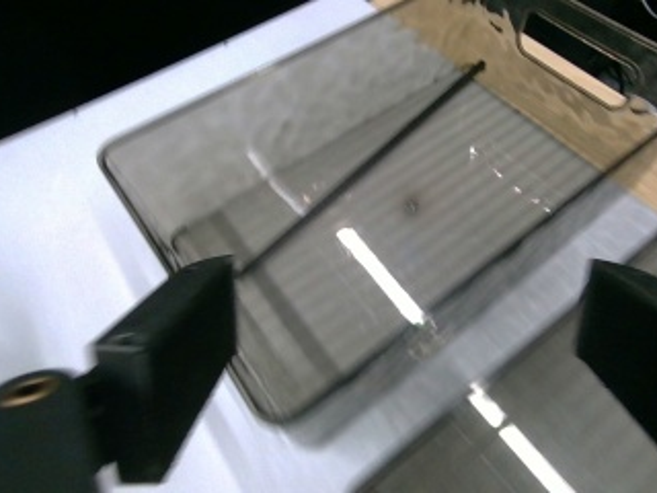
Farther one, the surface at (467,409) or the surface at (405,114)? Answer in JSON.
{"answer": "surface at (405,114)"}
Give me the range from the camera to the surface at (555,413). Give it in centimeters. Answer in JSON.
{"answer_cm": 20.1}
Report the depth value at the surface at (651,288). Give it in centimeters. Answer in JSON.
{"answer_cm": 7.5}
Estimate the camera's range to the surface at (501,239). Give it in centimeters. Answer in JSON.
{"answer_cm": 25.0}
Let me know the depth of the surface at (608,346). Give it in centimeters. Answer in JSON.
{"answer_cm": 8.3}
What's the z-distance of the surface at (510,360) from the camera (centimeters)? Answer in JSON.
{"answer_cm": 21.5}
